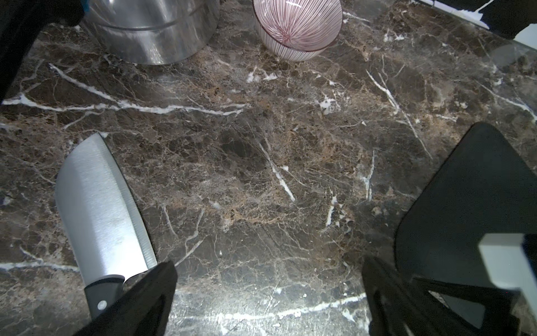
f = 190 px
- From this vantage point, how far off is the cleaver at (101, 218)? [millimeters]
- Roughly 205 mm.
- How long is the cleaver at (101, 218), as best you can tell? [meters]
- Roughly 0.154 m.
